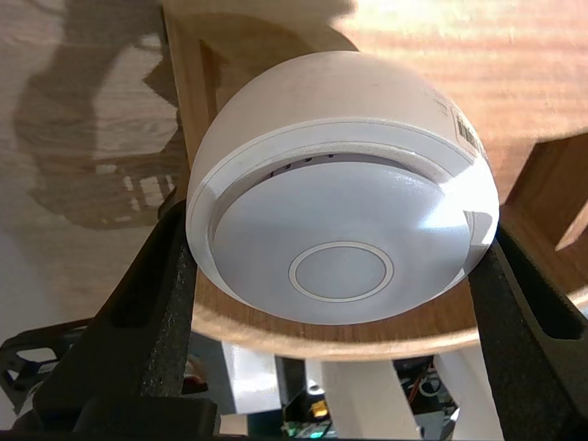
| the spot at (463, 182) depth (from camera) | 9.1 cm. |
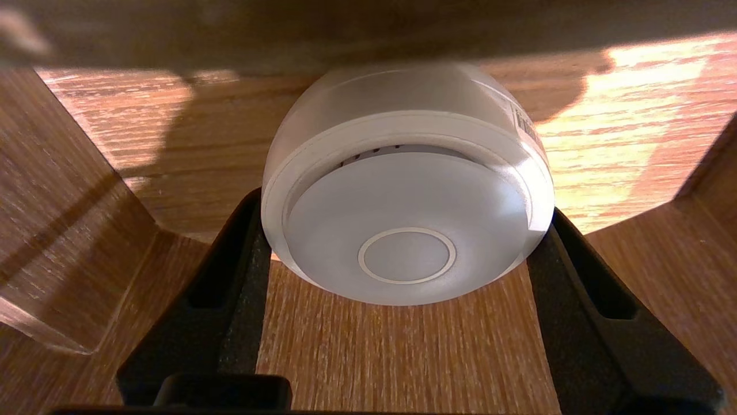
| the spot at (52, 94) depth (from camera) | 13.4 cm. |
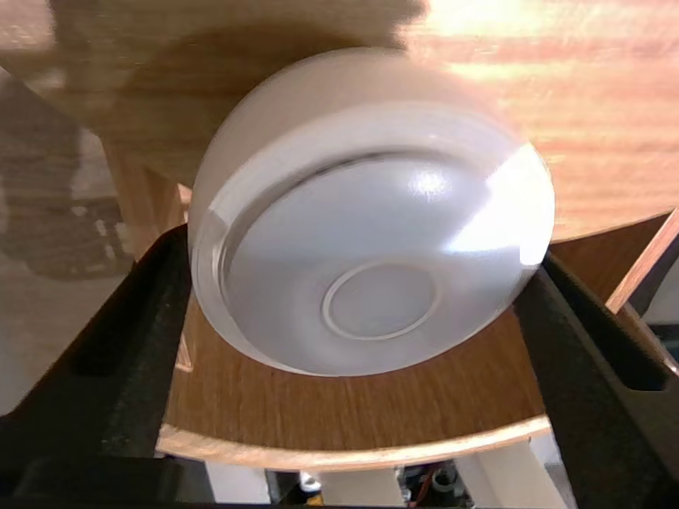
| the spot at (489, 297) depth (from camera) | 10.5 cm. |
